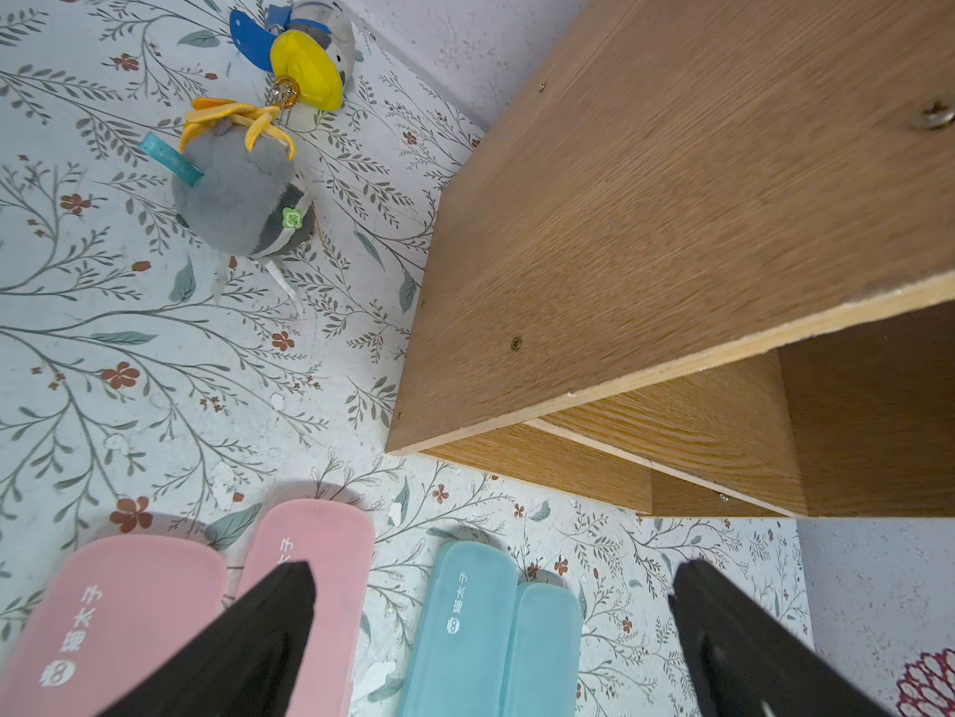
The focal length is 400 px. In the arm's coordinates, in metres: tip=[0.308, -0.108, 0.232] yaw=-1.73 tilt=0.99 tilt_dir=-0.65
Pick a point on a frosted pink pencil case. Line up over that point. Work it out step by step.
Frosted pink pencil case: pixel (319, 531)
Spot straight below the gripper: (314, 542)
Offset right in the image ~ 0.002 m
Offset up in the image ~ 0.006 m
Image right, in the arm's axes = (cos(yaw), sin(yaw)) = (cos(-1.73), sin(-1.73)) = (-0.159, -0.987)
Image up, in the arm's axes = (-sin(yaw), cos(yaw)) = (0.987, -0.159)
Move = offset right * image right + offset up * image up = 0.002 * (-0.159, -0.987) + 0.006 * (0.987, -0.159) = (0.006, -0.003) m
Goal = tip + move = (0.308, -0.108) + (0.006, -0.003) = (0.314, -0.111) m
Length of the move = sqrt(0.006**2 + (-0.003)**2) = 0.007 m
Lined up to begin with (within 0.02 m)? 0.007 < 0.02, so yes
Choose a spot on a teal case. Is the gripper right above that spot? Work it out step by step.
Teal case: pixel (541, 676)
Spot straight below the gripper: (314, 542)
Offset right in the image ~ 0.194 m
Offset up in the image ~ -0.103 m
Image right, in the arm's axes = (cos(yaw), sin(yaw)) = (cos(-1.73), sin(-1.73)) = (-0.159, -0.987)
Image up, in the arm's axes = (-sin(yaw), cos(yaw)) = (0.987, -0.159)
Move = offset right * image right + offset up * image up = 0.194 * (-0.159, -0.987) + (-0.103) * (0.987, -0.159) = (-0.133, -0.175) m
Goal = tip + move = (0.308, -0.108) + (-0.133, -0.175) = (0.175, -0.283) m
Length of the move = sqrt((-0.133)**2 + (-0.175)**2) = 0.220 m
Lined up (within 0.02 m)? 0.220 >= 0.02, so no
